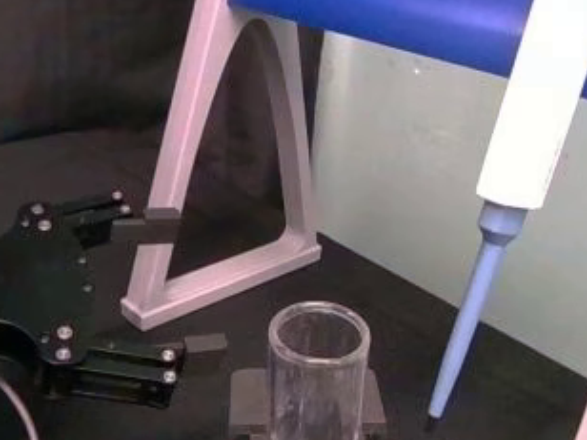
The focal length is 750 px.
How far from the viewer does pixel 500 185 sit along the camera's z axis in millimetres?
293

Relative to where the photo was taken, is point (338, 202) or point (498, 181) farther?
point (338, 202)

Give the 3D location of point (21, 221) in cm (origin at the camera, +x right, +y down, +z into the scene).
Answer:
(-12.2, 0.1, 33.2)

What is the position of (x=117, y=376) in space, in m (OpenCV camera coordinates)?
(-0.071, 0.062, 0.302)

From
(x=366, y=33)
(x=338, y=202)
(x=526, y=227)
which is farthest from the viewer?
(x=338, y=202)

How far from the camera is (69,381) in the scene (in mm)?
299

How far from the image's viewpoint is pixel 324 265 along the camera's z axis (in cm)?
58.7

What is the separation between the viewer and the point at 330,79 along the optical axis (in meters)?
0.96

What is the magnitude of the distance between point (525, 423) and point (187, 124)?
26.1 centimetres

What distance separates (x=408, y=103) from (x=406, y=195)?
0.383ft

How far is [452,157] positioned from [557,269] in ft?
0.55

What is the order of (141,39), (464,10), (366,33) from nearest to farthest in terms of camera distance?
(464,10)
(366,33)
(141,39)

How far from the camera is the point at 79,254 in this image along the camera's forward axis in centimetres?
32.8

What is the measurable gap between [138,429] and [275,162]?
58.4cm

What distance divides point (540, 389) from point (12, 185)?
18.27 inches

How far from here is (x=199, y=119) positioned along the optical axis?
454 mm

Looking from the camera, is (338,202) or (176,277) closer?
(176,277)

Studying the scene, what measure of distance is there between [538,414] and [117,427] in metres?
0.24

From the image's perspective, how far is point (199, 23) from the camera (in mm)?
440

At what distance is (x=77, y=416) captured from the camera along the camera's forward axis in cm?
40.9

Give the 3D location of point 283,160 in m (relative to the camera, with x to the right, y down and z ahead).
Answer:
(-0.008, -0.044, 0.549)

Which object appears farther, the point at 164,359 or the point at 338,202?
the point at 338,202

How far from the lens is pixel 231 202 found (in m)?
0.67
